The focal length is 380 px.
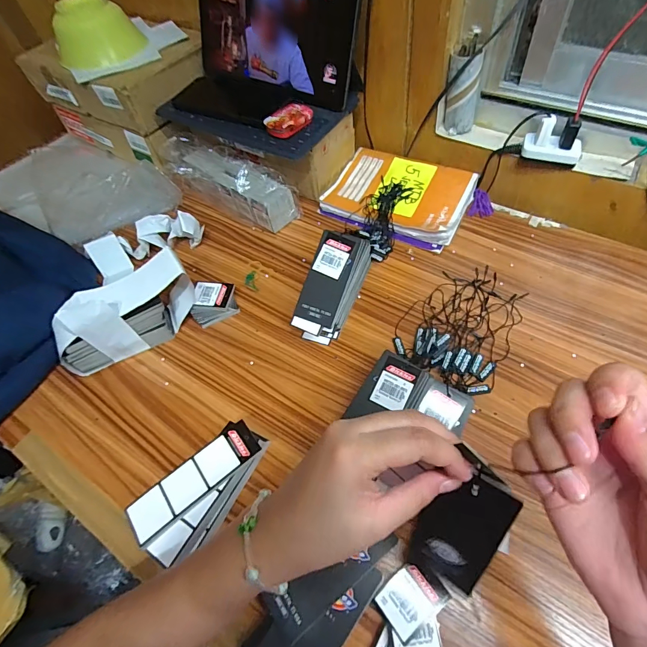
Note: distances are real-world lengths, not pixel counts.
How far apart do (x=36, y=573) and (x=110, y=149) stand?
0.65 m

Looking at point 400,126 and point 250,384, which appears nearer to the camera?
point 250,384

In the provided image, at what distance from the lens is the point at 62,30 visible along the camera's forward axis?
588mm

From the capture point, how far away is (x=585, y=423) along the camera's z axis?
0.526 ft

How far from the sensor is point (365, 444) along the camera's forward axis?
8.04 inches

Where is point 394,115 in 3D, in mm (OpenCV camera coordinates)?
(112, -322, 565)

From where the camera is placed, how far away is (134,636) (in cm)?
24.5

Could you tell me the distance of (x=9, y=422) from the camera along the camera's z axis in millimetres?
460

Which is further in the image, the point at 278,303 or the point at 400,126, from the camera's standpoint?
the point at 400,126

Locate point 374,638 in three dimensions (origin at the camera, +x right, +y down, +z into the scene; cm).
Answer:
(4.2, 24.9, 31.2)

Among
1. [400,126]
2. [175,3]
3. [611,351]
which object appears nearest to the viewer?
[611,351]

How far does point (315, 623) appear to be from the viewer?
297 millimetres

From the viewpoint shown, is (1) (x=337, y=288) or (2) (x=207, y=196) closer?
(1) (x=337, y=288)

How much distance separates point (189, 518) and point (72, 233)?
18.71 inches

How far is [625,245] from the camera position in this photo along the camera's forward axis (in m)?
0.48

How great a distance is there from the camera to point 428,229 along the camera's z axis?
51.2cm

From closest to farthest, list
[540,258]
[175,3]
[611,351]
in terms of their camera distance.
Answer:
[611,351], [540,258], [175,3]

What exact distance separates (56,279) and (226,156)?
282 millimetres

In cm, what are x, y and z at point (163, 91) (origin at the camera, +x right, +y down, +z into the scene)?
(-24.5, -35.9, 59.0)

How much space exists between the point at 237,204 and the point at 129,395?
310 mm

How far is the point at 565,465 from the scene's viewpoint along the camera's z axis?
16.2 centimetres

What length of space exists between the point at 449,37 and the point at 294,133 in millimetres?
227

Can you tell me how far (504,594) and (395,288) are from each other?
12.84 inches
